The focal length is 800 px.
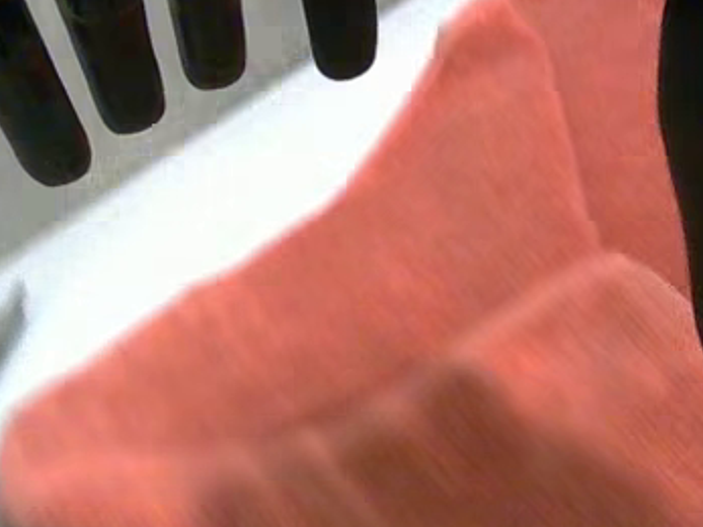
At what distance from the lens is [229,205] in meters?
0.523

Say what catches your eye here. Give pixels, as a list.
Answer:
- orange towel (509,501)

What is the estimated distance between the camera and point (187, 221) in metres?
0.541

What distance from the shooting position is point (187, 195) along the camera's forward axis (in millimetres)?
591

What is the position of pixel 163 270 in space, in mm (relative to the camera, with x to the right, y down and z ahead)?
(-116, 5, 489)

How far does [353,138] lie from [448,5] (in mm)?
230

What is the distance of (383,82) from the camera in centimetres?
57.9

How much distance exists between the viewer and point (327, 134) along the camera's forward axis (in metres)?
0.548

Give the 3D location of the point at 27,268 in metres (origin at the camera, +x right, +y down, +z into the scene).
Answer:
(-0.265, 0.005, 0.648)

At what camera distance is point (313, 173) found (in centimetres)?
49.8

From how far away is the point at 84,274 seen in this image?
558 mm

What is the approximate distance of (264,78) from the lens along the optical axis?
0.744 m
